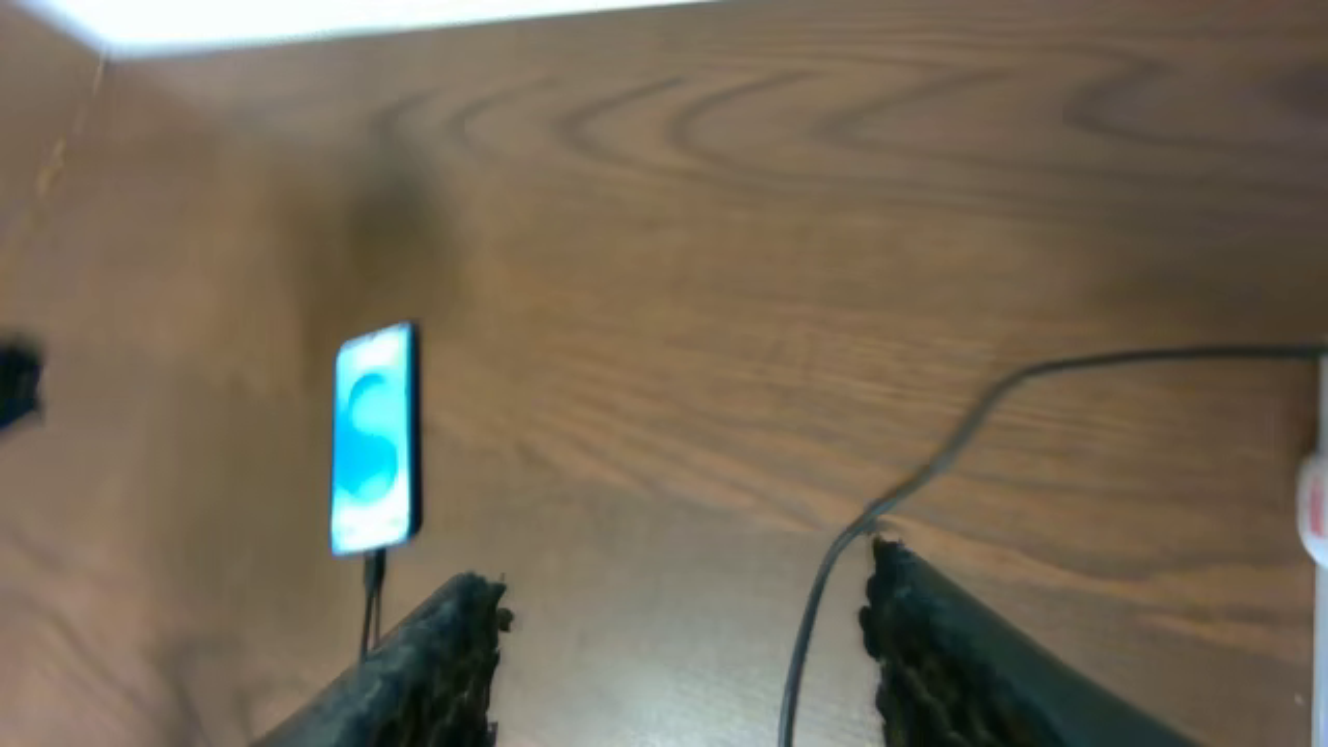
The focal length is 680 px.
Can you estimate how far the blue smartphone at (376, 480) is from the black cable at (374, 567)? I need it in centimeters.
5.9
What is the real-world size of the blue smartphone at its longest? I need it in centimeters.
15.9
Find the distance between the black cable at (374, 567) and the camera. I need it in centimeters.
46.3
